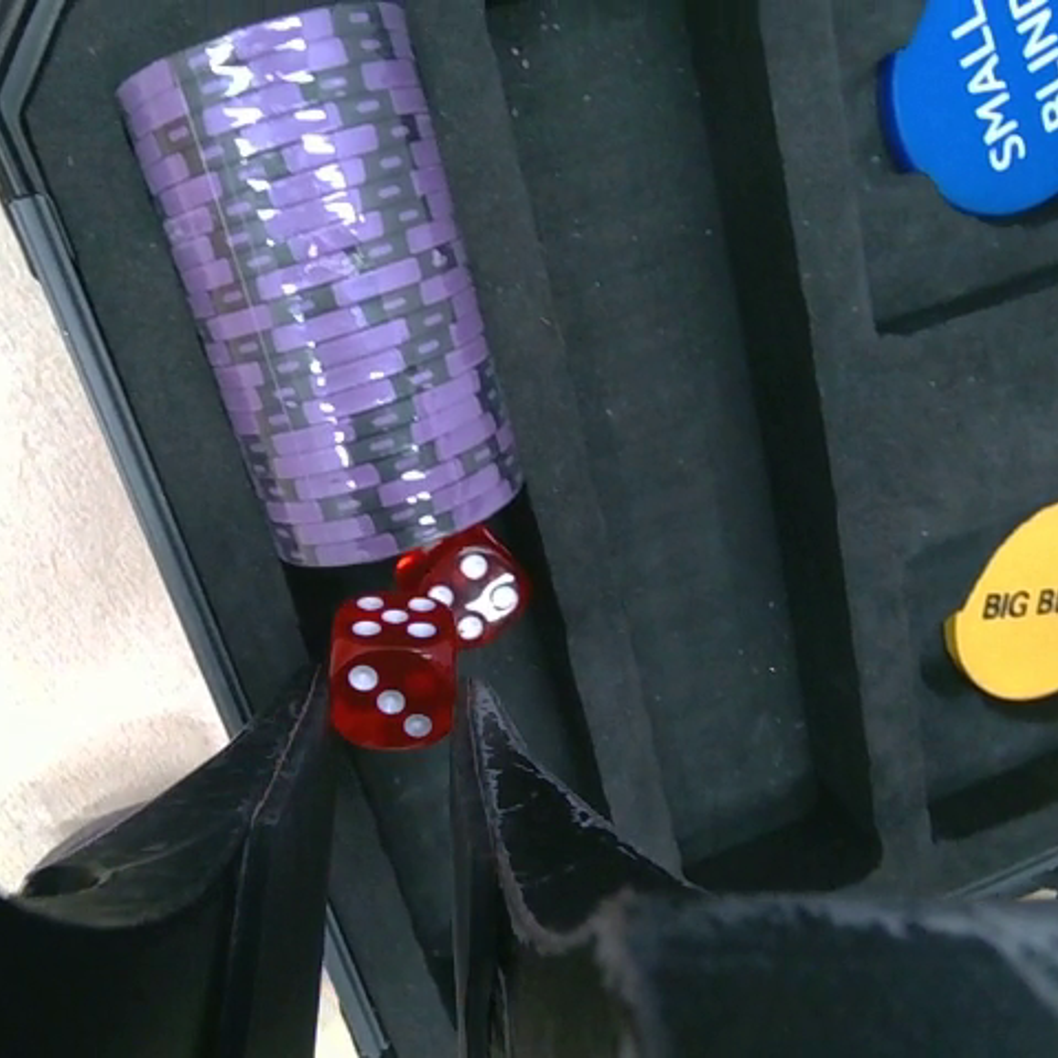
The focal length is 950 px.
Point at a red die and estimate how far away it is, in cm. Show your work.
Position in the image: (395, 638)
Opposite edges: (393, 591), (393, 748)
Size in the image = 748 - 591 = 157 px
Physical size: about 2.3 cm
Depth = focal length * physical size / size in the image = 950 * 2.3 / 157 = 13.9 cm
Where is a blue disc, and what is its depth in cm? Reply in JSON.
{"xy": [1006, 76], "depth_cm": 16.8}
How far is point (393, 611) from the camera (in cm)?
14.2
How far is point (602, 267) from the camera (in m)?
0.165
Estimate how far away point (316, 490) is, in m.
0.130
